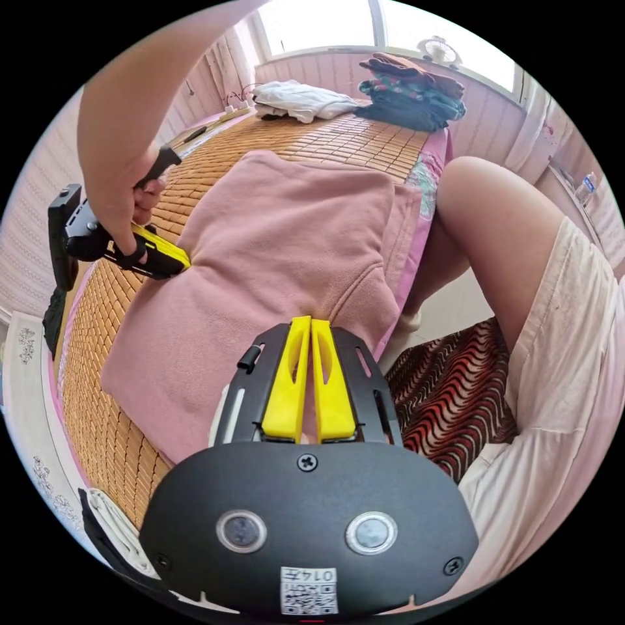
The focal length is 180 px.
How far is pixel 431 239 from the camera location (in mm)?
337

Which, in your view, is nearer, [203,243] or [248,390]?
[248,390]

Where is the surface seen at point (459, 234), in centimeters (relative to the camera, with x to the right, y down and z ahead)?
(26.2, -15.4, 25.2)

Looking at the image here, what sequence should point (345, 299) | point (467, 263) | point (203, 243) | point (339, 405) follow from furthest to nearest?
point (467, 263) → point (203, 243) → point (345, 299) → point (339, 405)

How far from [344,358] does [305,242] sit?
0.158 meters

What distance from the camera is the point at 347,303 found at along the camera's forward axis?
0.588 ft

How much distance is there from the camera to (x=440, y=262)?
0.375 metres

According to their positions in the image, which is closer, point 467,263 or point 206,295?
point 206,295

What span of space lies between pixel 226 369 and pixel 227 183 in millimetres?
293

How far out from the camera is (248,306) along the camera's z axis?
204mm

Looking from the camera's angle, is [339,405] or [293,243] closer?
[339,405]

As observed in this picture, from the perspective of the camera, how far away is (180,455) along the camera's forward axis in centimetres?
15.5

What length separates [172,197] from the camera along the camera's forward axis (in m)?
0.361

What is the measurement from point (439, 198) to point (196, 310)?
473 millimetres

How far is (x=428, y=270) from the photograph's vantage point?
42.6cm

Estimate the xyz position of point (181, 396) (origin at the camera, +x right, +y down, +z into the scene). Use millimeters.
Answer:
(-165, 94, 179)

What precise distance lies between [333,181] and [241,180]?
6.11 inches

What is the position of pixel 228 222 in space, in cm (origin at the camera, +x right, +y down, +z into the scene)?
(-12.8, -14.0, 23.0)

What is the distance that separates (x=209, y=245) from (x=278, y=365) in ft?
0.791

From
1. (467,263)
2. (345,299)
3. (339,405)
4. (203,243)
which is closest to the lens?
(339,405)

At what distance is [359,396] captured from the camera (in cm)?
7.2

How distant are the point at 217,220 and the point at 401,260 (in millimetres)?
270

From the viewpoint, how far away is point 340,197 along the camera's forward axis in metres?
0.206
